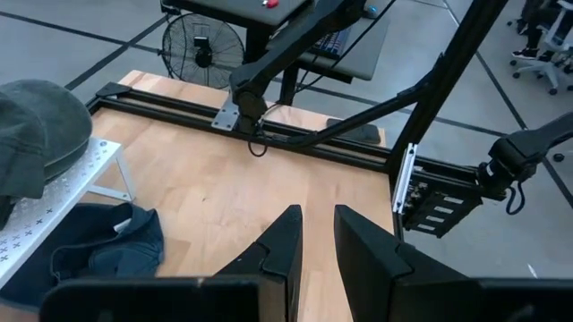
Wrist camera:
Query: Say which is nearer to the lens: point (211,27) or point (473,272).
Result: Point (473,272).
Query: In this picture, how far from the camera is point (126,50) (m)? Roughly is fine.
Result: 2.6 m.
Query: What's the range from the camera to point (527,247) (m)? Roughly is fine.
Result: 1.7 m.
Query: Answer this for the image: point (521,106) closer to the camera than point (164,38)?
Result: No.
